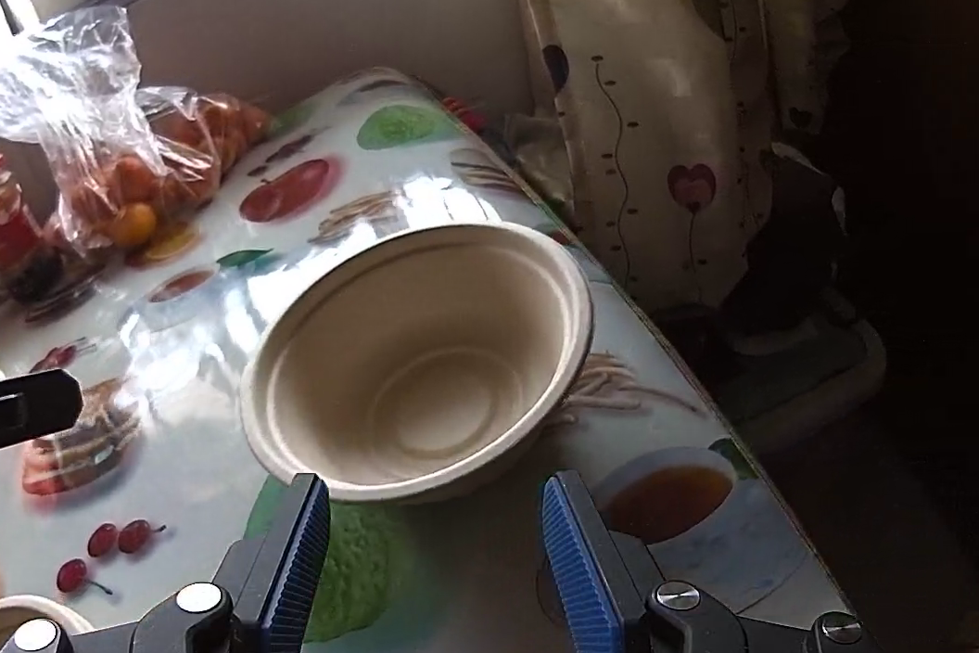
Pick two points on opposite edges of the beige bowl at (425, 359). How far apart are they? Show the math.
Real size: about 12.2 cm
Edges: (261, 462), (580, 274)
Size in the image = sqrt((580 - 261)^2 + (462 - 274)^2) = 370 px
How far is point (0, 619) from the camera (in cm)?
14.9
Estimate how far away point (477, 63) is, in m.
0.65
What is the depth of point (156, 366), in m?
0.31
